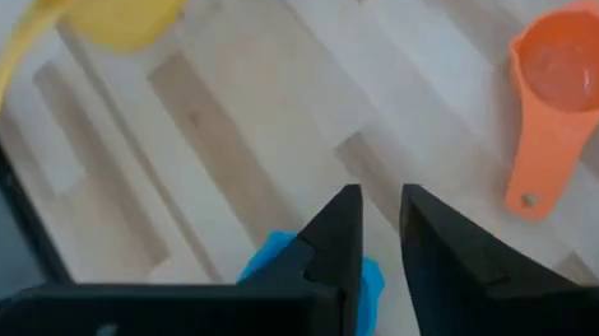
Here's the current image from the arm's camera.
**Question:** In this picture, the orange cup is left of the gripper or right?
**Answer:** Right.

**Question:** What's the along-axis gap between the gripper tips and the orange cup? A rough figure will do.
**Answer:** 8 inches ahead.

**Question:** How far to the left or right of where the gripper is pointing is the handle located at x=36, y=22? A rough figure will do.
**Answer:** It's 7 inches left.

